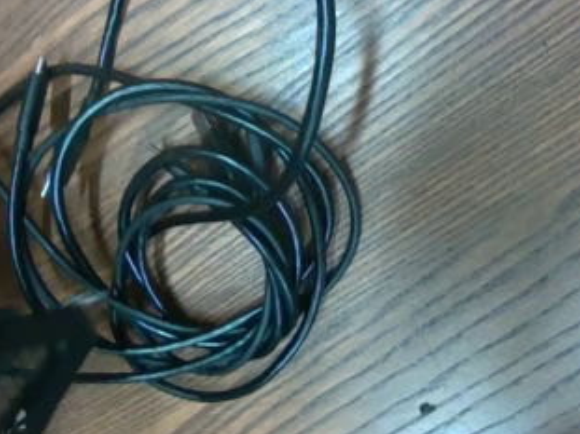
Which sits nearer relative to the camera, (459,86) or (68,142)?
(459,86)

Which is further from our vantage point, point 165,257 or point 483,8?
point 165,257

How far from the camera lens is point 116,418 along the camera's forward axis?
11.24 inches

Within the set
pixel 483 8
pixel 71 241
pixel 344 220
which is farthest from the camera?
pixel 71 241

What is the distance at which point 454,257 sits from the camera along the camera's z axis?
24.0 cm

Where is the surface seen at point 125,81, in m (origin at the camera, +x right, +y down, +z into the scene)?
(-0.066, -0.055, 0.246)

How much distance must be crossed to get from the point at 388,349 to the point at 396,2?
0.454ft

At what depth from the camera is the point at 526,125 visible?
0.224 meters

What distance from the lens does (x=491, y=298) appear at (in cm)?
24.1

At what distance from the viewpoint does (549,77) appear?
8.61 inches

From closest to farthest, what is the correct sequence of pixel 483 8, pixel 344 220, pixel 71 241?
pixel 483 8, pixel 344 220, pixel 71 241

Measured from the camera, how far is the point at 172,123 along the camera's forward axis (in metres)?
0.249

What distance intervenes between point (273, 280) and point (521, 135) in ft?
0.362

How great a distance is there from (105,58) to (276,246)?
0.103 metres

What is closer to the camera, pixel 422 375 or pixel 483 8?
pixel 483 8

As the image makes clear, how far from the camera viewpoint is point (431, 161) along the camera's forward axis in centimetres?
23.3

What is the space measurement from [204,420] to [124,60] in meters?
0.162

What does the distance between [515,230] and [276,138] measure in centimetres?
9.9

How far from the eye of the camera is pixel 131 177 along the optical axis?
254 mm

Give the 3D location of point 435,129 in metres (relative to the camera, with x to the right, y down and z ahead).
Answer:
(0.056, -0.033, 0.230)

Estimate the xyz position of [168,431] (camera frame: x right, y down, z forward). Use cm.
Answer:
(-5.6, 10.0, 28.2)

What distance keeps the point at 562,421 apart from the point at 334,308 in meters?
0.105

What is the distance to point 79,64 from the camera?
0.249 m
